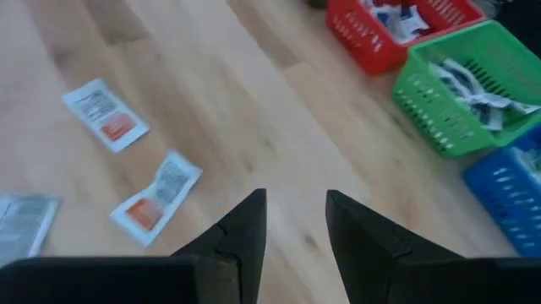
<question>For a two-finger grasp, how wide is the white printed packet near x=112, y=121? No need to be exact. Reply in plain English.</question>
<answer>Looks like 3 cm.</answer>
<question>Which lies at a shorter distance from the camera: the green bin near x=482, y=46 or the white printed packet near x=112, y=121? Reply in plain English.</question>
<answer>The white printed packet sits closer.</answer>
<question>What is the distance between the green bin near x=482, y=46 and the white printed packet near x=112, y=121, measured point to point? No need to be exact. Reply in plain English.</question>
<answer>Looks like 40 cm.</answer>
